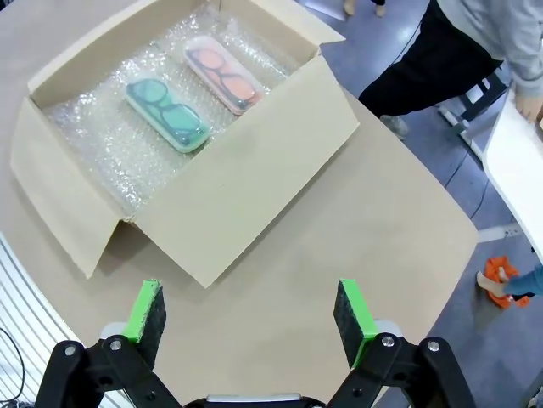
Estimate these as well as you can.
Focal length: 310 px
(1) Give the range difference of the point at (x=507, y=135) relative to the point at (x=244, y=263).
Solution: 19.4 cm.
(2) How far back from the lens is the green case @ (x=167, y=114)?
Solution: 40.7 cm.
(3) Not the pixel distance, the real one: how far is the point at (x=212, y=280) from the green case @ (x=167, y=114)?
Solution: 24.0 cm.
(4) Figure out whether the point at (x=52, y=92) or the point at (x=278, y=42) is nearer the camera.
Solution: The point at (x=52, y=92).
(5) What is the distance between the camera and the point at (x=138, y=371)?
Solution: 7.6 cm.
